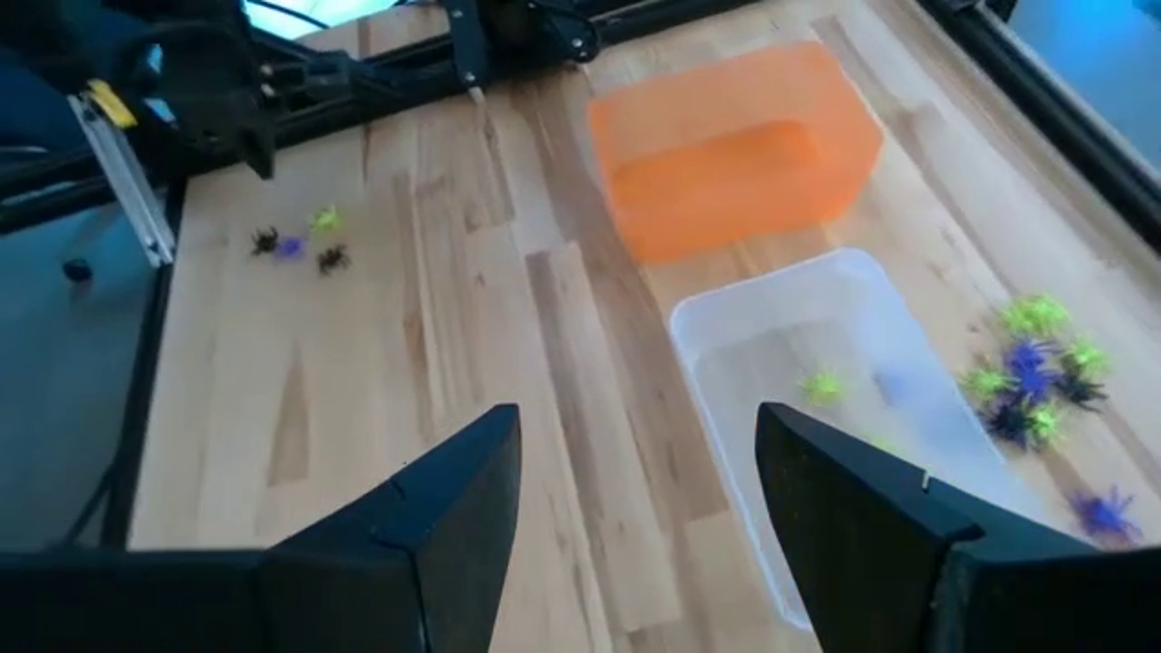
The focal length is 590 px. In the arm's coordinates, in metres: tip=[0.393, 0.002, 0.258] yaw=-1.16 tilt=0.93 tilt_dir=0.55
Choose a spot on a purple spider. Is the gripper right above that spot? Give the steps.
Purple spider: pixel (1098, 510)
Going straight down, the gripper lands at: (695, 604)
Offset right in the picture ≈ 0.222 m
Offset up in the picture ≈ 0.042 m
Picture right, in the arm's axes = (cos(yaw), sin(yaw)) = (cos(-1.16), sin(-1.16)) = (0.399, -0.917)
Picture up, in the arm's axes = (-sin(yaw), cos(yaw)) = (0.917, 0.399)
Move = offset right × picture right + offset up × picture up = 0.222 × (0.399, -0.917) + 0.042 × (0.917, 0.399) = (0.127, -0.187) m
Target = tip + move = (0.393, 0.002) + (0.127, -0.187) = (0.520, -0.185) m
Length of the move = √(0.127² + (-0.187)²) = 0.226 m
Lined up (within 0.02 m)? 0.226 ≥ 0.02, so no
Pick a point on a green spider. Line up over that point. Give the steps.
Green spider: pixel (1034, 318)
Going straight down, the gripper lands at: (695, 604)
Offset right in the picture ≈ 0.232 m
Offset up in the picture ≈ 0.161 m
Picture right, in the arm's axes = (cos(yaw), sin(yaw)) = (cos(-1.16), sin(-1.16)) = (0.399, -0.917)
Picture up, in the arm's axes = (-sin(yaw), cos(yaw)) = (0.917, 0.399)
Move = offset right × picture right + offset up × picture up = 0.232 × (0.399, -0.917) + 0.161 × (0.917, 0.399) = (0.240, -0.149) m
Target = tip + move = (0.393, 0.002) + (0.240, -0.149) = (0.633, -0.147) m
Length of the move = √(0.240² + (-0.149)²) = 0.282 m
Lined up to begin with (within 0.02 m)? 0.282 ≥ 0.02, so no
